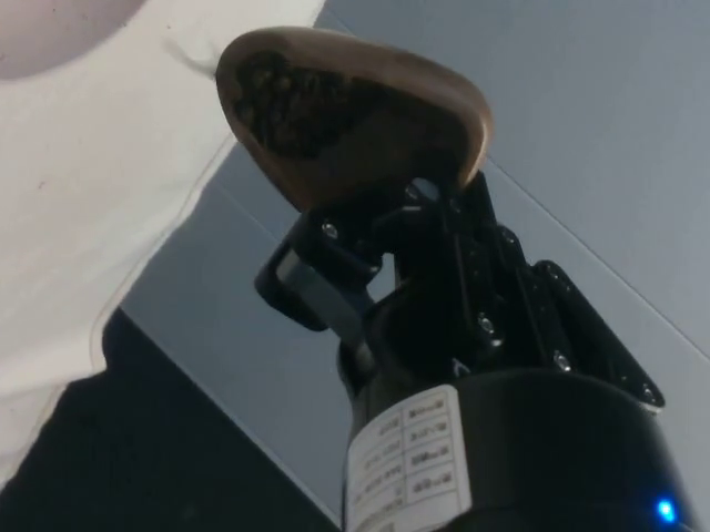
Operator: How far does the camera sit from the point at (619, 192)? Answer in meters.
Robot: 1.10 m
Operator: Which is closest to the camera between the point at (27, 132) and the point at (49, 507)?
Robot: the point at (27, 132)
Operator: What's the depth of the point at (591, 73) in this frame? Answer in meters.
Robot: 1.06 m
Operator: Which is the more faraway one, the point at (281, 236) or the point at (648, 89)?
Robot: the point at (281, 236)
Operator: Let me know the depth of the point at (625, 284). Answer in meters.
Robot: 1.15 m
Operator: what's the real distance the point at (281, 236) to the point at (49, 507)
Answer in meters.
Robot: 0.63 m
